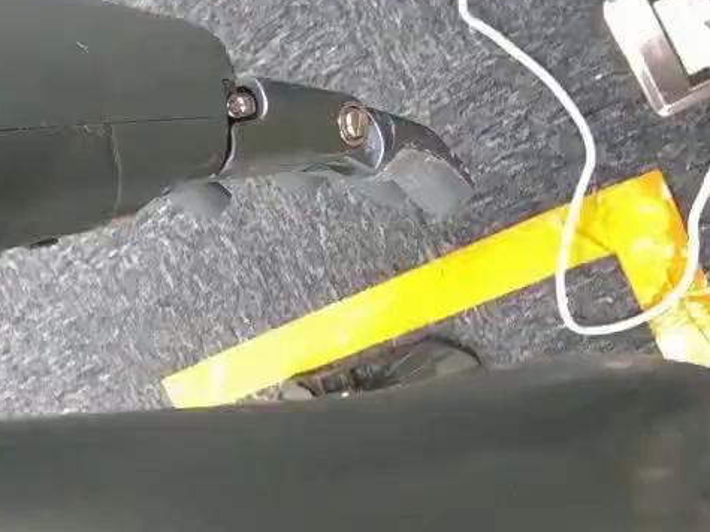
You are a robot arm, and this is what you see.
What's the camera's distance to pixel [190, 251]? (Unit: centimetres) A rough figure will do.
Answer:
68 cm.
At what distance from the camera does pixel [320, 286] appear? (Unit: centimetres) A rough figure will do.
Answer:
66 cm.
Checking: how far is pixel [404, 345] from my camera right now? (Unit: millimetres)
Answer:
651 mm.
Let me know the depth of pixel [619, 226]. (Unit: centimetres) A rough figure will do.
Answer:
58 cm.
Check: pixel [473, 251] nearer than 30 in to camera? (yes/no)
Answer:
Yes.
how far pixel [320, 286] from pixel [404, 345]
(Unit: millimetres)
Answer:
104 mm.
